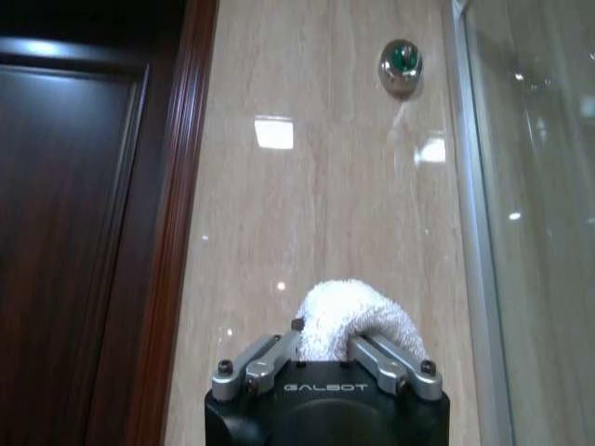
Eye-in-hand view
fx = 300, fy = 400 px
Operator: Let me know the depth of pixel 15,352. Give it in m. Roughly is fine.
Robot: 0.57 meters
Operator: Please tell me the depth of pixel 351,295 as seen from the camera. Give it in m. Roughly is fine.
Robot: 0.17 meters
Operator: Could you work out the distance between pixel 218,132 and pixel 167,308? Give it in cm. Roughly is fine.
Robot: 26 centimeters
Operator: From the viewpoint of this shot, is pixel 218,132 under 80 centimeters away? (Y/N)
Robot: Y
